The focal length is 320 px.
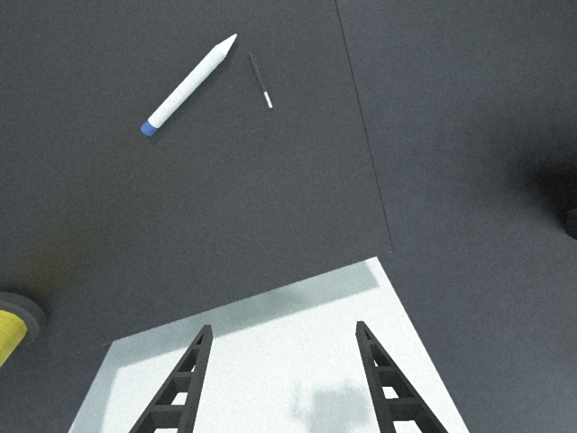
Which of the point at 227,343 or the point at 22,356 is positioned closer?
the point at 22,356

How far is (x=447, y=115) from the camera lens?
102.8cm

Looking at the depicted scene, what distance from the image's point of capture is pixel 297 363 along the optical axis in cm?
61.4

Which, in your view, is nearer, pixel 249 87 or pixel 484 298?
pixel 249 87

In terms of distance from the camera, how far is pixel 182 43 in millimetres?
323

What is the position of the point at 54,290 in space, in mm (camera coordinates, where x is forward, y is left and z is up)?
(457, 331, -104)

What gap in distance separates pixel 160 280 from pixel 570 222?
1489 mm

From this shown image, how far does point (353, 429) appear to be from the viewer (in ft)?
1.594

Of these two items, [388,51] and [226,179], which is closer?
[226,179]

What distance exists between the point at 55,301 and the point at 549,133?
4.650 ft

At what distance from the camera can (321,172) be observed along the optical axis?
0.401 metres

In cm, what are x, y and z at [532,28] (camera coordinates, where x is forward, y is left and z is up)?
(92.5, -69.9, 53.8)

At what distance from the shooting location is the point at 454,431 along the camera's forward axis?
1.449 feet

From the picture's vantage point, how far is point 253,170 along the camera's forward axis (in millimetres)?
393

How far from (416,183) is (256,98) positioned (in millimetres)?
923

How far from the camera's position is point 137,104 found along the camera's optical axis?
0.347 meters

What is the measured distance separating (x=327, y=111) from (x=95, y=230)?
0.328m
